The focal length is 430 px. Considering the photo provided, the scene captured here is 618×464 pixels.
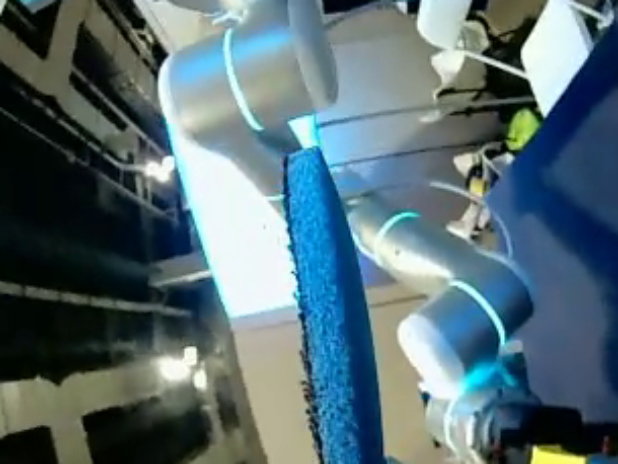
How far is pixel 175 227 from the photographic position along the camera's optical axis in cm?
645.6

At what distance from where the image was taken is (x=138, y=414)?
15.293 feet

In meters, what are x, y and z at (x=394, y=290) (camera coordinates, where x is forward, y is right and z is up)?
(2.349, 0.475, -0.327)

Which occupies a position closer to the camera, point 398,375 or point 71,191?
point 398,375

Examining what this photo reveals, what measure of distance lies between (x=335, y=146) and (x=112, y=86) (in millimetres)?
4556

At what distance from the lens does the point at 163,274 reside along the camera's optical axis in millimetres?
5720

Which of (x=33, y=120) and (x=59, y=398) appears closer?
(x=59, y=398)

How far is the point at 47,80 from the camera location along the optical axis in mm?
4079

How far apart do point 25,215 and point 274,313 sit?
10.338 feet

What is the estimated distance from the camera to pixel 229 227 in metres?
2.00

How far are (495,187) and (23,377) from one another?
4.17m

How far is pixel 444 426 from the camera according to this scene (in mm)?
446

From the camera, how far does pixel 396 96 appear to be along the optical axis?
7.838 feet

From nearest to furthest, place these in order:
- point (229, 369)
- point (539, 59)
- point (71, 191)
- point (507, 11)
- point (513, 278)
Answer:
point (513, 278) < point (539, 59) < point (507, 11) < point (71, 191) < point (229, 369)

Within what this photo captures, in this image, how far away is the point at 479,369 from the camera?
45.0 centimetres

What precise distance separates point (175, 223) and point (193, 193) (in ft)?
15.80

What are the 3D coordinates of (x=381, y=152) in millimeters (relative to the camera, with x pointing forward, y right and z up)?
(2333, 393, 444)

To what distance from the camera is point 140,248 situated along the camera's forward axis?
5.57 m

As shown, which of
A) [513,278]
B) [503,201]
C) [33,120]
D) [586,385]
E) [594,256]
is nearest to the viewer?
[513,278]

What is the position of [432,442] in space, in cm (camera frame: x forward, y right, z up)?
(225.7, 71.9, -125.2)

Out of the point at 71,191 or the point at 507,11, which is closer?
the point at 507,11

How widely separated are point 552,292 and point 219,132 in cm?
69.3

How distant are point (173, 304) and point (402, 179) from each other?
4.64m
